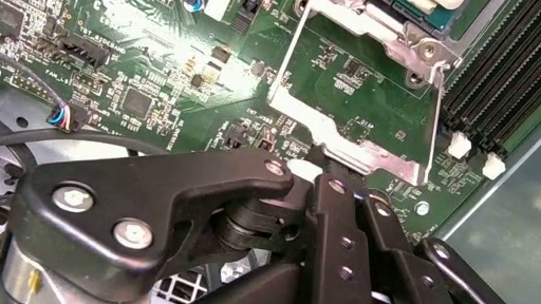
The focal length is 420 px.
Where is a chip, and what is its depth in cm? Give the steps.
Location: (6, 20)
Edge pixels: (2, 35), (10, 5)
Span in pixels = √((10 - 2)² + (35 - 5)²) = 31 px
True span ≈ 1.3 cm
Distance = focal length · true span / span in pixels = 420 · 1.3 / 31 = 17.6 cm
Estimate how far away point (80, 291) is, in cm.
7.0
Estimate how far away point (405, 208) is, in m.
0.218
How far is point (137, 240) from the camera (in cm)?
7.1
